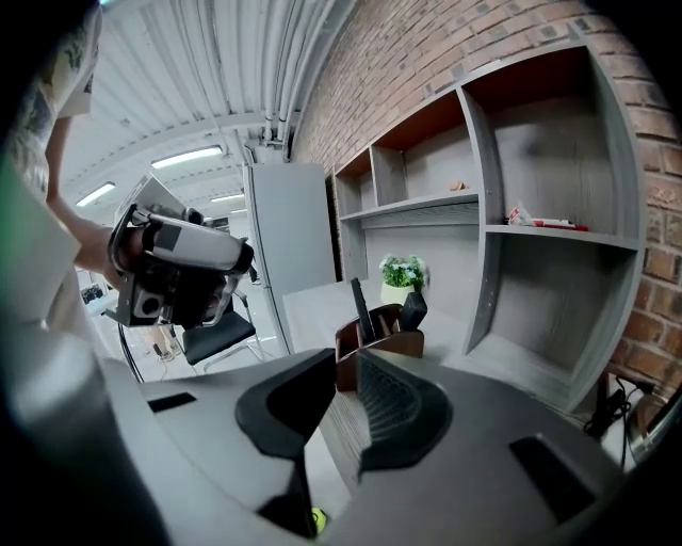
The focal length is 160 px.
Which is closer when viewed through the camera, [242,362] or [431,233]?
[431,233]

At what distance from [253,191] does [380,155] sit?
2.760ft

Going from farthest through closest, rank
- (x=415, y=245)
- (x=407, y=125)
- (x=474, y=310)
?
(x=415, y=245) > (x=407, y=125) > (x=474, y=310)

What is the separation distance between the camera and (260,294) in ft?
9.449

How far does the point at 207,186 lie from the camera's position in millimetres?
3101

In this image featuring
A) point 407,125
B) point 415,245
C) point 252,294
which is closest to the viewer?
point 407,125

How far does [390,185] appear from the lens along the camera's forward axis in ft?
1.562

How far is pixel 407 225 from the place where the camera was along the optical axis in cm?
53.1

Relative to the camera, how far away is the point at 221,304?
0.461ft

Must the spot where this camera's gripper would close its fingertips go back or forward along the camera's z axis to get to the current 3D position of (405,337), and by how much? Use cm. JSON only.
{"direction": "forward", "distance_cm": 12.3}

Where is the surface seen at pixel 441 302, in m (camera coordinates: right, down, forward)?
(0.308, 0.099, 0.475)

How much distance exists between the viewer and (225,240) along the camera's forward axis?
9.4 centimetres

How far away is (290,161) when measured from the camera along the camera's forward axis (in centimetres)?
266.2

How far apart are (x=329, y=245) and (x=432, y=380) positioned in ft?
3.766

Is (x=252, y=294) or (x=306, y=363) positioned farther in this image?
(x=252, y=294)

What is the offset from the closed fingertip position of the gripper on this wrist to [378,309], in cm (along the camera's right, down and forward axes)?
(7.3, 2.4, 21.3)

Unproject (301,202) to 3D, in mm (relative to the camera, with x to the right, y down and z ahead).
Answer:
(-306, -471, 1024)

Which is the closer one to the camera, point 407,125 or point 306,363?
point 306,363

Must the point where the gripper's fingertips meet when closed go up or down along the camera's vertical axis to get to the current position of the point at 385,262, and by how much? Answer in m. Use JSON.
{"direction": "up", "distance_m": 0.081}

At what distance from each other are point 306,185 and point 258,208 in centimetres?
35.7

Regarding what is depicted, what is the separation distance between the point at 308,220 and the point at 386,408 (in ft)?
3.677

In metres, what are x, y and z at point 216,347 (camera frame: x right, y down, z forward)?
(-0.795, 0.463, 0.785)

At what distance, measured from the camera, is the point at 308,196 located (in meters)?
1.038

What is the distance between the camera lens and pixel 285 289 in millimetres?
1097

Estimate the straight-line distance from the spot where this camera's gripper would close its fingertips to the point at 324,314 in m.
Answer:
0.466

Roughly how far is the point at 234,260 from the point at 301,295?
669mm

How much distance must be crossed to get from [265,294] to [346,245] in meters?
0.684
